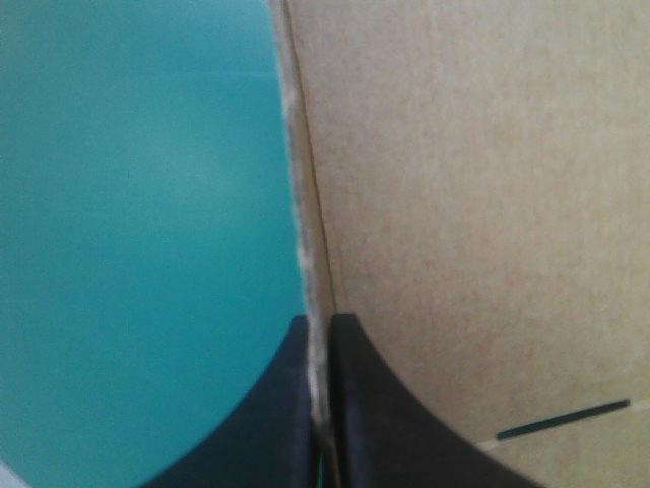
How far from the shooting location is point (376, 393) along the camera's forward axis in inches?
3.21

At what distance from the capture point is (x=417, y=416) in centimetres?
7.5

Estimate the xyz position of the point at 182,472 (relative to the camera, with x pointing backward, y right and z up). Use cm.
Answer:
(-6.3, -1.7, -3.1)

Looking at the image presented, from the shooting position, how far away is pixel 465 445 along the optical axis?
6.7 centimetres

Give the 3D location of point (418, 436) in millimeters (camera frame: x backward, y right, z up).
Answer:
(-69, 13, -30)

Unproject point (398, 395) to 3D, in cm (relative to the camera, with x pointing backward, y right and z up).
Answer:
(-8.2, 1.3, -2.9)

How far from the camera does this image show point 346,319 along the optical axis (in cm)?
11.3

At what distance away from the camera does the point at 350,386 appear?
0.278 feet

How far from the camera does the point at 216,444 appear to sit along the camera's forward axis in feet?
0.23

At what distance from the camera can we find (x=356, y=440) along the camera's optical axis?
0.07m

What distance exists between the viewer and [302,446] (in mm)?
69

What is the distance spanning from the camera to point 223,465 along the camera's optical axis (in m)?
0.06
